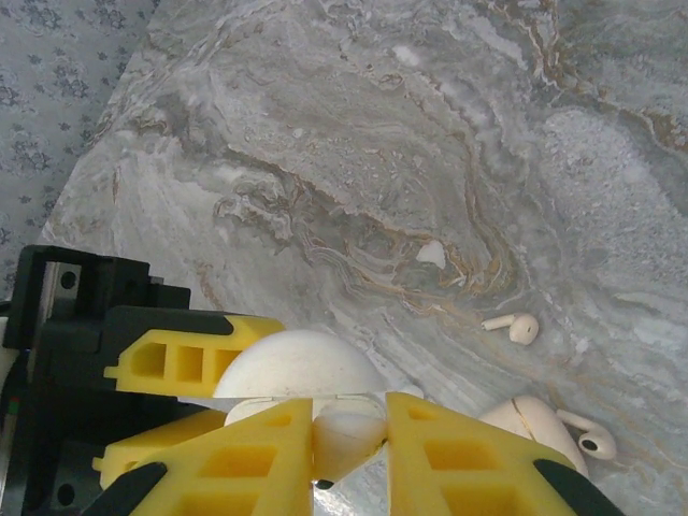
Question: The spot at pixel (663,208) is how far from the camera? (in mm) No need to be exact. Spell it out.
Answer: Two hundred thirty-two millimetres.

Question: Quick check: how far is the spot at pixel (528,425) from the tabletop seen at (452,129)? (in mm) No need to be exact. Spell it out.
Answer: Two hundred six millimetres.

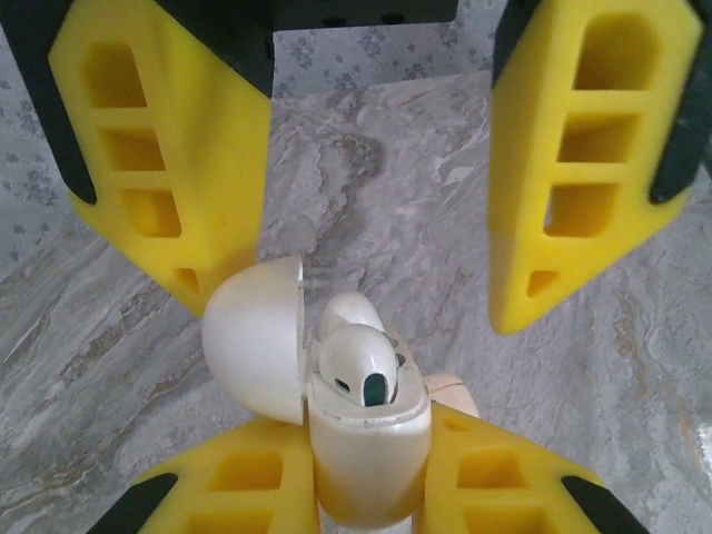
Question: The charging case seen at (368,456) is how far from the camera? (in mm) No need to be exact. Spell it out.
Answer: Sixty-two millimetres.

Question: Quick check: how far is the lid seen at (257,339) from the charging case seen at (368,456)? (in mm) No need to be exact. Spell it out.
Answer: Twenty-four millimetres.

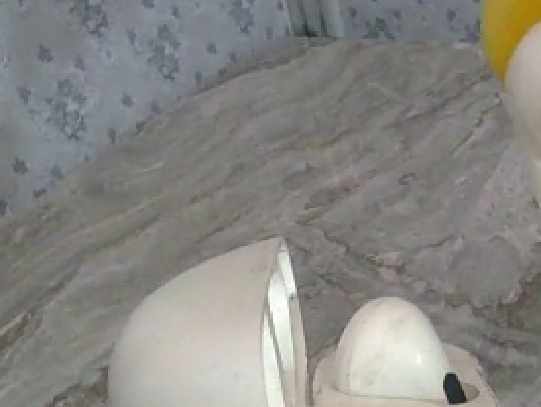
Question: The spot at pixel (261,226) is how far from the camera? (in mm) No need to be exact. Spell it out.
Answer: Five hundred thirteen millimetres.

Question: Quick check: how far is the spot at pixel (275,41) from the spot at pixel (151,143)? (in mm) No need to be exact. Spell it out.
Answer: Two hundred eleven millimetres.

